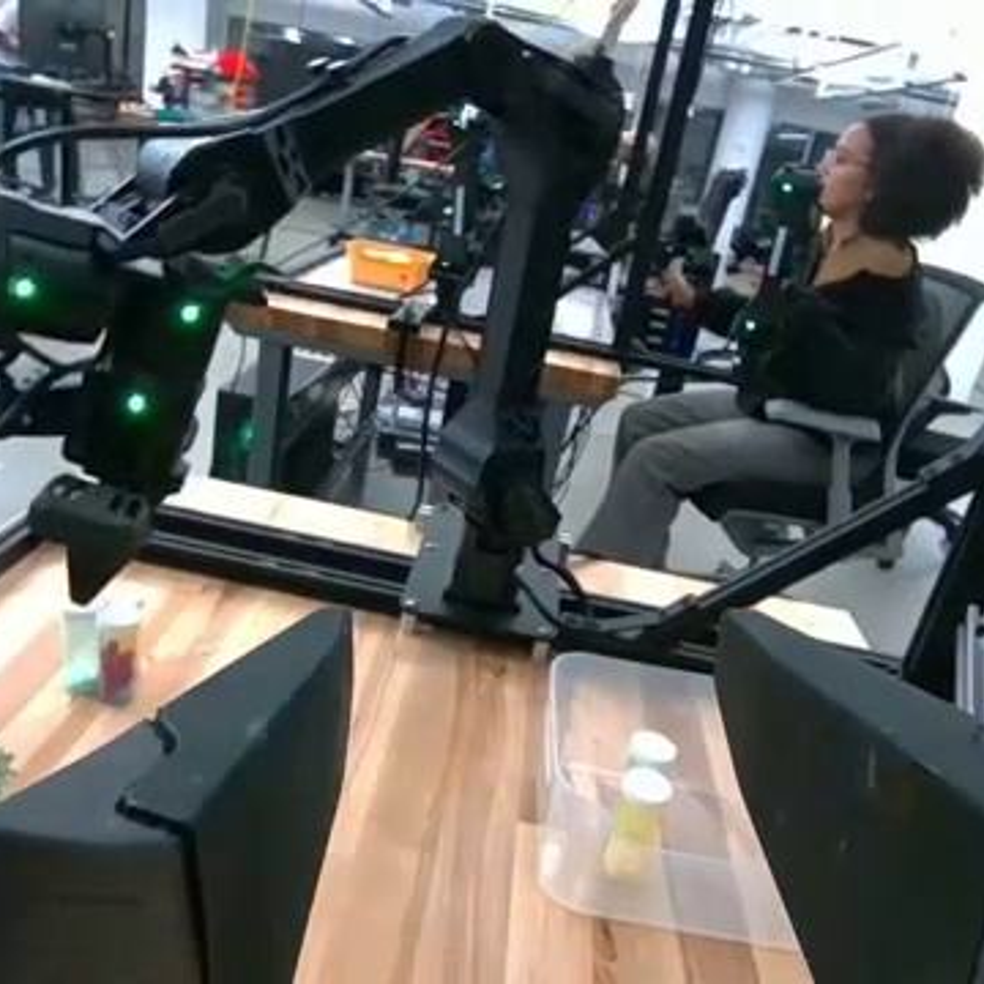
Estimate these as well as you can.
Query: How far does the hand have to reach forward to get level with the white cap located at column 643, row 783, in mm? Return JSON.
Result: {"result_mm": 294}
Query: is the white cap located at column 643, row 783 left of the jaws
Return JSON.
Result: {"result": false}
